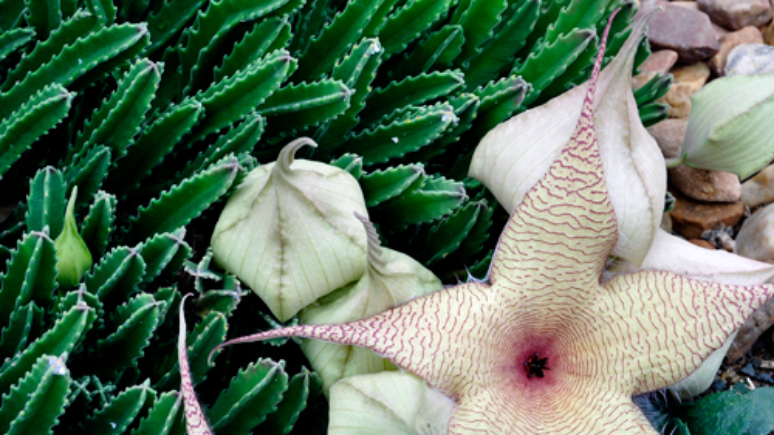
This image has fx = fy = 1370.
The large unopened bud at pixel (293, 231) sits 55.4 cm from the camera.
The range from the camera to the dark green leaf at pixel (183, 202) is 58.5 cm.
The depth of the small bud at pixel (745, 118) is 63.2 cm.
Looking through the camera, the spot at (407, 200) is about 61.9 cm away.
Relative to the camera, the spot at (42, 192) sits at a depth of 57.1 cm.
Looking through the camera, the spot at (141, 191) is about 62.3 cm away.
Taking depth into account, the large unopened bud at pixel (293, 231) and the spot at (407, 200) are 8.1 cm apart.
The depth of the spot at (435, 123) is 62.4 cm.
